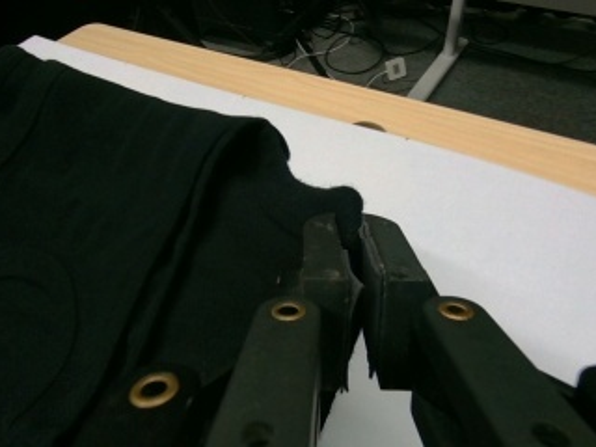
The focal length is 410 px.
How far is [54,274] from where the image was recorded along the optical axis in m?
0.22

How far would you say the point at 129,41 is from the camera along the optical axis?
2.092ft

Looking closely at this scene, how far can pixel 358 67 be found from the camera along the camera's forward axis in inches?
64.49

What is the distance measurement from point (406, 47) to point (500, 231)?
160.3 cm

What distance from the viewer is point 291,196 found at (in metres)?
0.19

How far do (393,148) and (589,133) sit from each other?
1.27 metres

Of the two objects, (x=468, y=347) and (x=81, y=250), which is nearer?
(x=468, y=347)

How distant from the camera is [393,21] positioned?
183.8 centimetres

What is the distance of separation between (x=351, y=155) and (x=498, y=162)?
150 mm

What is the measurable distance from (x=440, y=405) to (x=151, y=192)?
200mm

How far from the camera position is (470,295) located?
0.952ft

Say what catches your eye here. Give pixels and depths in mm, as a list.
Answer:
- garment (86, 243): 225 mm

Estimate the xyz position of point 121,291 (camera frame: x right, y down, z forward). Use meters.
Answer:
(-0.086, 0.033, 0.202)

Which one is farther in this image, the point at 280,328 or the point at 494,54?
the point at 494,54

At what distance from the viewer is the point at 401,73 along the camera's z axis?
1.56m

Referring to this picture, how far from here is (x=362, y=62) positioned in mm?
1659

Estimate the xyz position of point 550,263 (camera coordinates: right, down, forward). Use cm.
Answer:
(19.2, 3.0, 29.9)

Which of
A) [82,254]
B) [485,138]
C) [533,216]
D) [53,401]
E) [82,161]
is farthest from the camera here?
[485,138]
